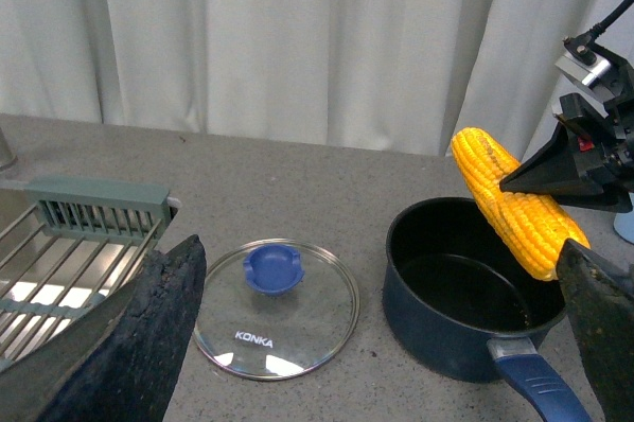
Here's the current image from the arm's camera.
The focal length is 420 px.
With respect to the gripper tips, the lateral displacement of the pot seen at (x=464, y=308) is 12.1 cm to the right.
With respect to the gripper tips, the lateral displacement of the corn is 12.6 cm to the right.
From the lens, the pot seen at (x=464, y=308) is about 43.8 cm away.
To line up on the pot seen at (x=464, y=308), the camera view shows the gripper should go down.
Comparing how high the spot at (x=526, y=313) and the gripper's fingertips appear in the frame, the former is lower.
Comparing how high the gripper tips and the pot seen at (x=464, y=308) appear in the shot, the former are higher.
